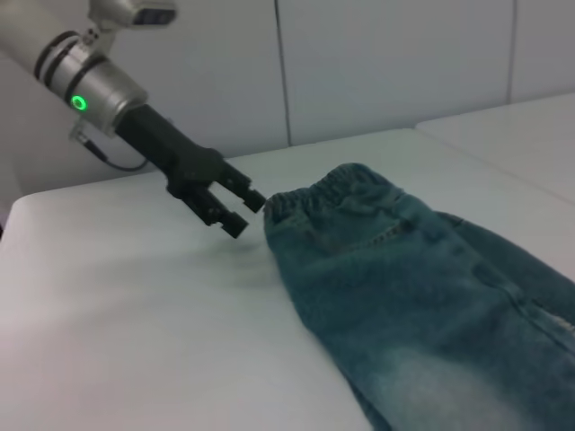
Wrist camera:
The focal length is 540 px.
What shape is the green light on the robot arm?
The green light is a round ring.
Can you tell how far the waist at x=334, y=192 is from the camera?
About 55.0 centimetres
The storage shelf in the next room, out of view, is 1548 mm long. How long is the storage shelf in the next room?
1548 mm
Could you work out the distance between the surface at x=99, y=108 and the surface at x=57, y=414?
About 23.8 centimetres
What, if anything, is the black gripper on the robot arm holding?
It isn't holding anything; its fingers are open near the edge of the garment.
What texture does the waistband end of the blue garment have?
Gathered and ruffled
